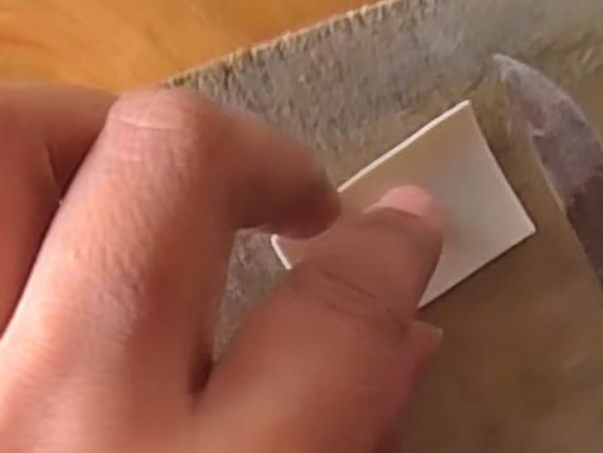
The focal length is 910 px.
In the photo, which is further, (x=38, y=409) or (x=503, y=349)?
(x=503, y=349)

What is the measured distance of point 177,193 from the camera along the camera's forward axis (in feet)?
0.346

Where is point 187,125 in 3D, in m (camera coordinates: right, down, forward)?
(-0.014, -0.012, 0.108)

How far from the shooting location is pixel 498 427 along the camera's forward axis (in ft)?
0.565

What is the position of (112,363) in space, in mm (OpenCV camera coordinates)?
(-21, 15, 98)

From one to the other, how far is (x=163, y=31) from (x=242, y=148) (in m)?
0.067

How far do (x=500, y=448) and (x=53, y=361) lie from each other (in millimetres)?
102

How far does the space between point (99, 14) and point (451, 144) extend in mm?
68

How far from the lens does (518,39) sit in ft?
0.567

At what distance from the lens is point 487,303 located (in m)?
0.171

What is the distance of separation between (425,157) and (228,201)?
0.062m

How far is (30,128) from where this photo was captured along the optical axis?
11.0 centimetres

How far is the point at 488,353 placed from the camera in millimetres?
172

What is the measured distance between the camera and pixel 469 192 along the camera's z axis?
6.63 inches

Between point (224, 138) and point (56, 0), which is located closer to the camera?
point (224, 138)

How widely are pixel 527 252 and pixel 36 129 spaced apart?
97 millimetres

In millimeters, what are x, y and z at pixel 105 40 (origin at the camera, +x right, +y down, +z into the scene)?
(-37, -34, 170)

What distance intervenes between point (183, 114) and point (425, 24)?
0.073 metres

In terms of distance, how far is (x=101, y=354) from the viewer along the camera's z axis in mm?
98

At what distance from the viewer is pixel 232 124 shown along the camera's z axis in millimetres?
112
